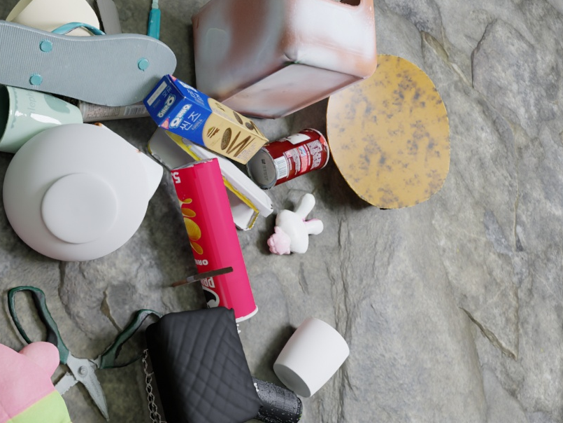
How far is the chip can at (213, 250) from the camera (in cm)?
88.7
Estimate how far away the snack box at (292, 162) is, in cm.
102.4
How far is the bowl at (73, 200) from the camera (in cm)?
76.9
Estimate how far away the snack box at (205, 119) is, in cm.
91.2
